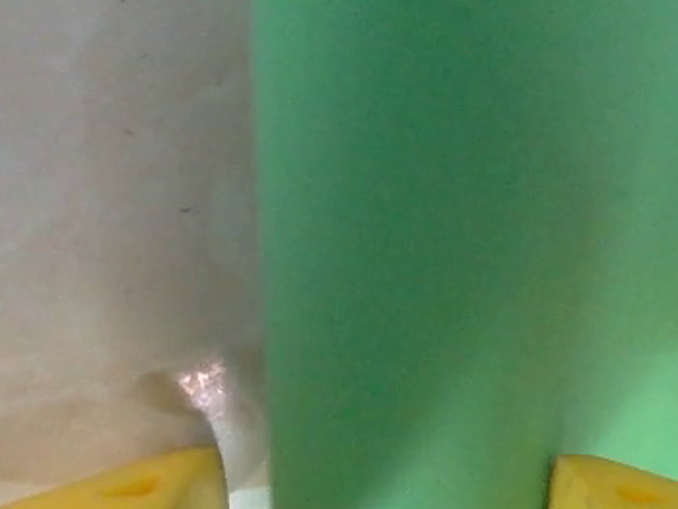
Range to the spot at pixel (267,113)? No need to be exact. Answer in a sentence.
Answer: Seen from the camera, the spot at pixel (267,113) lies at a depth of 8 centimeters.
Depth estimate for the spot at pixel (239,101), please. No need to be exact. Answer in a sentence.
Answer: The z-distance from the camera to the spot at pixel (239,101) is 8 centimeters.
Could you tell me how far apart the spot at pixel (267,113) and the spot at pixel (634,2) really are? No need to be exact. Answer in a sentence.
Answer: distance from the spot at pixel (267,113) to the spot at pixel (634,2) is roughly 5 centimeters
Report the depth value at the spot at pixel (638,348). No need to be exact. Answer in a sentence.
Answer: From where the picture was taken, the spot at pixel (638,348) is about 11 centimeters away.
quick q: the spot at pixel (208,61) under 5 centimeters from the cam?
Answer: no
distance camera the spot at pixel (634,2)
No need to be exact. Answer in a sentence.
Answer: The spot at pixel (634,2) has a depth from the camera of 9 centimeters.
